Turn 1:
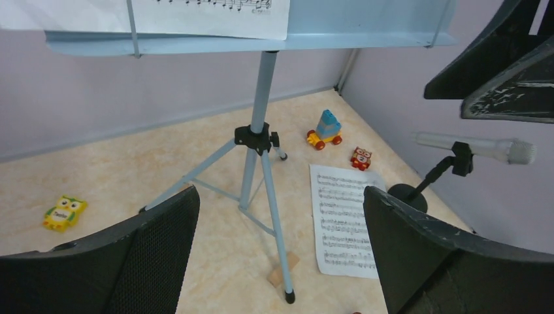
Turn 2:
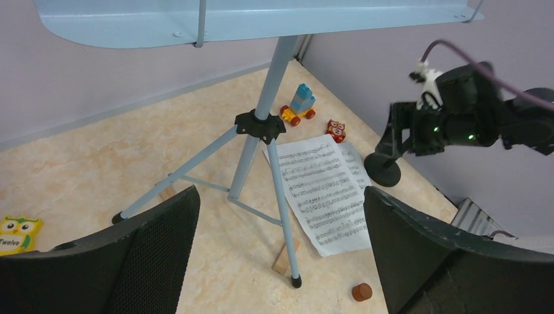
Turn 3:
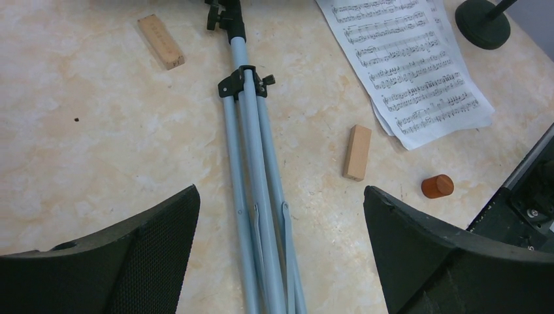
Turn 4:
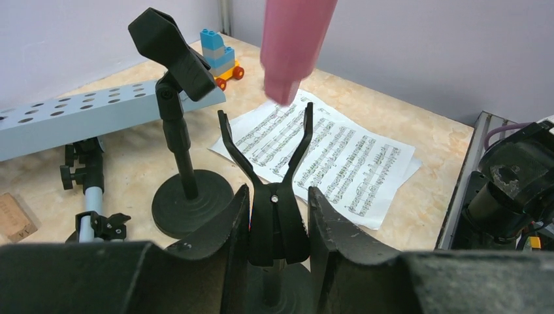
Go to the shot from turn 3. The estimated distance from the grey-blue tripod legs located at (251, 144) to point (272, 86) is 122 millimeters.
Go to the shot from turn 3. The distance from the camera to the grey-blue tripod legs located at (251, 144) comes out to 310 millimeters.
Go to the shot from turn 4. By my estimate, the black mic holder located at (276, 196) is 133 millimeters from the camera.
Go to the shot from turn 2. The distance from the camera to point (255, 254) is 550 millimeters.
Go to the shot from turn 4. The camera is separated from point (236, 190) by 414 millimeters.
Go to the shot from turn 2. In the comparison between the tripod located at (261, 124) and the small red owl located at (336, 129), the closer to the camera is the tripod.
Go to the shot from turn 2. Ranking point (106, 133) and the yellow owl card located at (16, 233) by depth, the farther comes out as point (106, 133).
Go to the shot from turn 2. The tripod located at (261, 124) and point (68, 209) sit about 391 millimeters from each other.
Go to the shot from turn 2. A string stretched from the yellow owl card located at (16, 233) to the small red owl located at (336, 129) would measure 710 millimeters.
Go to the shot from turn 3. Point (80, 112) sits 327 millimeters from the camera.
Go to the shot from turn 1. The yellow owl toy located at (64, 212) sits 547 millimeters from the camera.
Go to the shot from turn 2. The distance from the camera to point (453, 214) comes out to 781 millimeters.
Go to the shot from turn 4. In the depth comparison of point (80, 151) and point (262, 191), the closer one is point (262, 191).
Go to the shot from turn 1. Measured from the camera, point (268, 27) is 248 millimeters away.
